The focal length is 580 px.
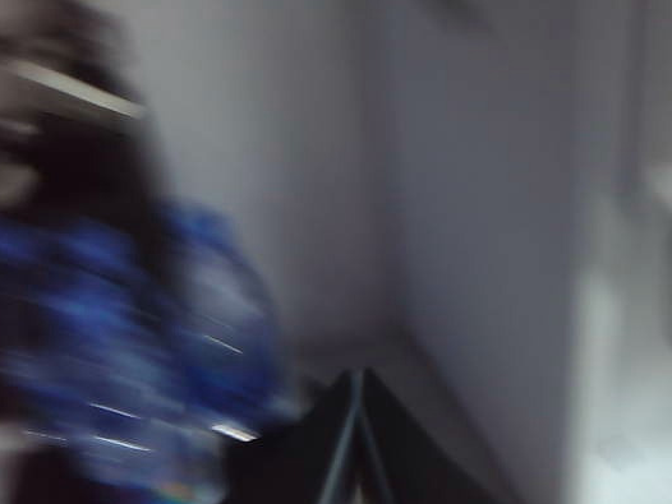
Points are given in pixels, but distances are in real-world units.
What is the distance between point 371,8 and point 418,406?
1.039 feet

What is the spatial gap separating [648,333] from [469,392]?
0.177 metres

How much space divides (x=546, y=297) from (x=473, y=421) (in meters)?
0.203

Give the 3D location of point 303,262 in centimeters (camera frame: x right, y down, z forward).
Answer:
(-2.9, 0.9, 52.1)

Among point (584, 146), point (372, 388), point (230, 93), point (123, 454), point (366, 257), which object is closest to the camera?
point (372, 388)

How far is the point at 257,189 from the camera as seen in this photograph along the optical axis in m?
0.479

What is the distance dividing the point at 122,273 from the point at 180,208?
0.233 ft

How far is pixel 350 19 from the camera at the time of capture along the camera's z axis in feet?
1.397

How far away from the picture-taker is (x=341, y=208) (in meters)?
0.502

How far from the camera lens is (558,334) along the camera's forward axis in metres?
0.260

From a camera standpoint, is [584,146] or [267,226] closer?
[584,146]

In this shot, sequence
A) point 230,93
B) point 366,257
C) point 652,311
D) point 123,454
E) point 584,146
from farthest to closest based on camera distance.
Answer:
1. point 366,257
2. point 230,93
3. point 123,454
4. point 652,311
5. point 584,146

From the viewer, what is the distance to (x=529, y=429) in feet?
1.085

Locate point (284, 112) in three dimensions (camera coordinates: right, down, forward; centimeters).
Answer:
(-4.0, -10.9, 45.3)

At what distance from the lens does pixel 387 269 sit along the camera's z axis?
21.28 inches

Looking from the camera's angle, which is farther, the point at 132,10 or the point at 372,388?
the point at 132,10

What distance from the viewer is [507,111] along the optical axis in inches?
9.97

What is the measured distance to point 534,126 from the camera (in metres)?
0.235

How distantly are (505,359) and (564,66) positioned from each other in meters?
0.179

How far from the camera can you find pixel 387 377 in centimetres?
52.4

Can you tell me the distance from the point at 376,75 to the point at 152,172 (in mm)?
189

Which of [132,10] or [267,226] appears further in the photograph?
[267,226]

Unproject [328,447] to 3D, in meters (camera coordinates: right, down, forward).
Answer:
(-0.001, 0.025, 0.074)
